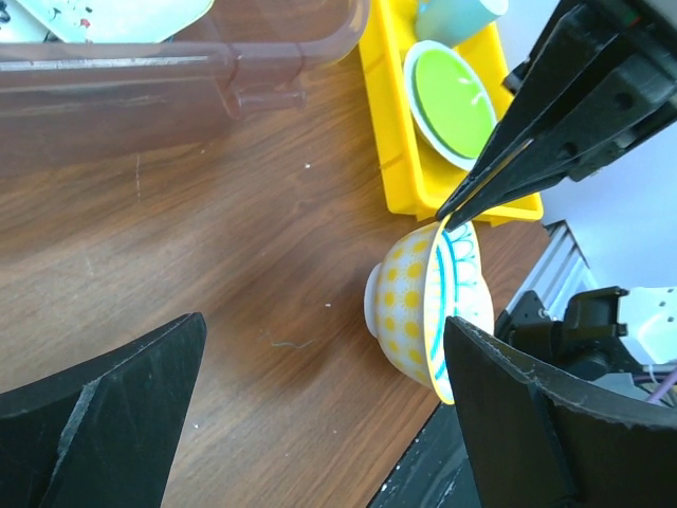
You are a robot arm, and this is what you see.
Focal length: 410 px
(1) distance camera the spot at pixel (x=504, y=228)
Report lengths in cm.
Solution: 60.2 cm
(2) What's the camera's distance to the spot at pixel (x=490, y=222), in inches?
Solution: 22.9 in
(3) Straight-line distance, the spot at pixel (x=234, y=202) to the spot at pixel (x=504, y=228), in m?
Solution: 0.410 m
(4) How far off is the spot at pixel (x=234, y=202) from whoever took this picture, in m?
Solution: 0.356 m
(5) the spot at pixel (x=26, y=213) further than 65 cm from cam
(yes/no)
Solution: No
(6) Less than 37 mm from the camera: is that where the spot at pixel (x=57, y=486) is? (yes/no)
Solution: No
